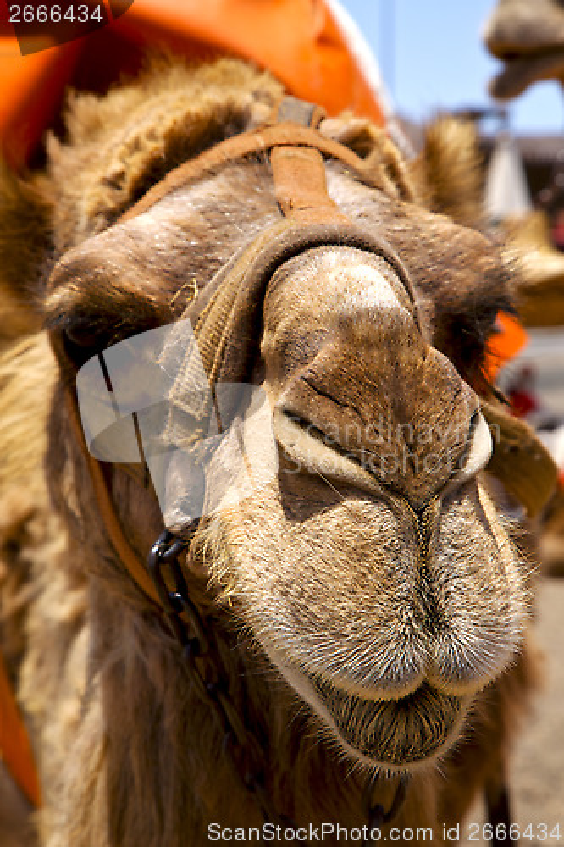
Prompt: Depth of the leather halter strap @ (282,155) from the viewer?
A. 0.452 m
B. 0.919 m
Response: B. 0.919 m

Prompt: Tell me if the spot at (31,444) is farther away than the black chain @ (219,685).
A. Yes
B. No
Response: A. Yes

Prompt: Depth reading at the spot at (442,398)?
A. 0.285 m
B. 0.173 m
C. 0.776 m
D. 0.470 m
Response: C. 0.776 m

Prompt: In three-dimensional space, how far apart are the leather halter strap @ (282,155) and the black chain @ (219,685)?
A. 0.660 m
B. 0.385 m
C. 1.132 m
D. 1.942 m
Response: B. 0.385 m

